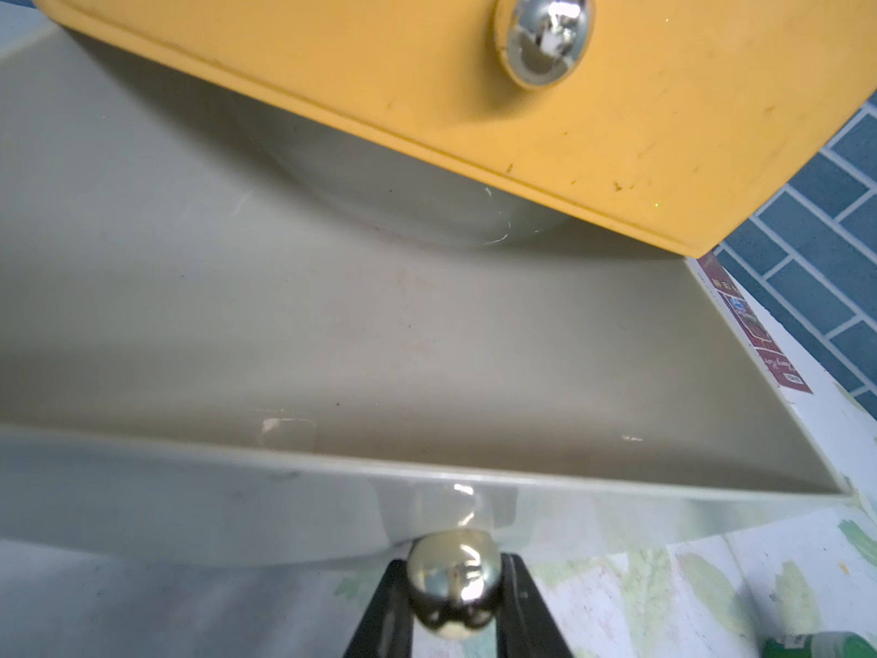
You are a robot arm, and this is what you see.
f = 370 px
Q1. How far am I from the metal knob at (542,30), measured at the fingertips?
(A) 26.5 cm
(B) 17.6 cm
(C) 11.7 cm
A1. (C) 11.7 cm

